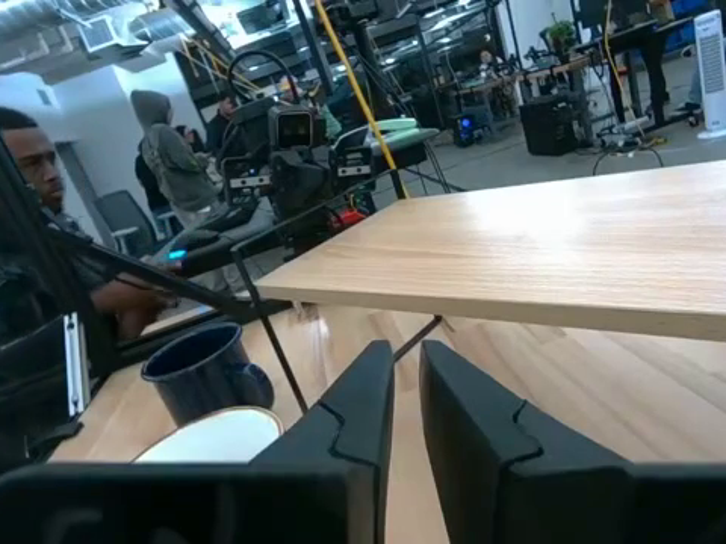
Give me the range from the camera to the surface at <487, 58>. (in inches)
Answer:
about 166.6 in
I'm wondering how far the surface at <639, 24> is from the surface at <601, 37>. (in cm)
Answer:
about 25.6 cm
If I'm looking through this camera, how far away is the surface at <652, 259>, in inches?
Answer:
about 9.1 in
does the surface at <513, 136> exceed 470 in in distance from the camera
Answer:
no
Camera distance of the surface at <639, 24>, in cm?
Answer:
about 356.9 cm
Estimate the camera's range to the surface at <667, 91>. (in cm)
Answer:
about 400.3 cm
